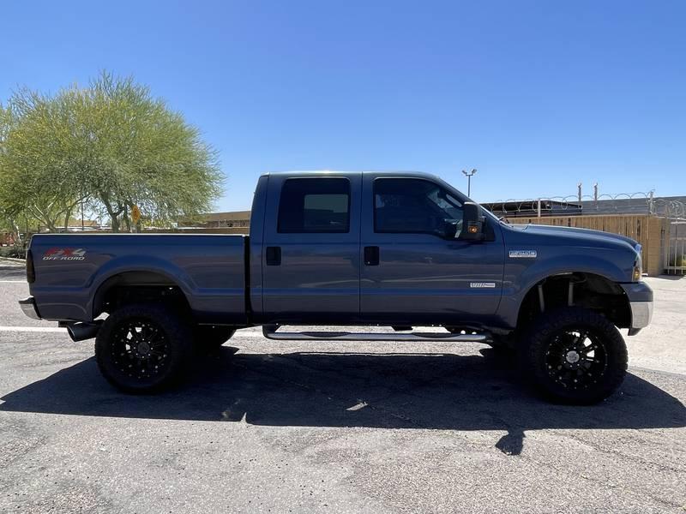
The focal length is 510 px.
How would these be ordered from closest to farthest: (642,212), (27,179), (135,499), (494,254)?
(135,499) → (494,254) → (27,179) → (642,212)

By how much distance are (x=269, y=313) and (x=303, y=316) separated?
0.33 meters

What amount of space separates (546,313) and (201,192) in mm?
23879

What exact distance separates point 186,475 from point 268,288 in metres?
1.98

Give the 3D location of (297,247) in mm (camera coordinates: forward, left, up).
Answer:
(4945, 438, 96)

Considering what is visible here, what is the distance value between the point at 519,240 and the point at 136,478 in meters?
3.75

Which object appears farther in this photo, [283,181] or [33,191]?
[33,191]

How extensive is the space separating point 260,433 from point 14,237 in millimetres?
45528

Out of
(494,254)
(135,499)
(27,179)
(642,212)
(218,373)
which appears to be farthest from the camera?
(642,212)

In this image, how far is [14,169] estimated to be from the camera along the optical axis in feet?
72.8

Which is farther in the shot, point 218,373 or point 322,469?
point 218,373

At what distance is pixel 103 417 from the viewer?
14.7 ft

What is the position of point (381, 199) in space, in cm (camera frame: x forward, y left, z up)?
(505, -38, 57)

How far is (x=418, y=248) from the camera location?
15.9 ft

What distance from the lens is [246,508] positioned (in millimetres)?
3012

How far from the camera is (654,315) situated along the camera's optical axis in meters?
9.37

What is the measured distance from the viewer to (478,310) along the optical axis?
4906 mm

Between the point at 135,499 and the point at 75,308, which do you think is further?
the point at 75,308

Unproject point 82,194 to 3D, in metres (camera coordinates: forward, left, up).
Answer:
(23.42, 11.99, 2.90)

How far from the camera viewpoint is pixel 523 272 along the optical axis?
4.82 m

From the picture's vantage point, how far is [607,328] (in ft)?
15.4

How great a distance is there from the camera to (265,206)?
16.6 ft

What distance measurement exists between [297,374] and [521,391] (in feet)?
7.95
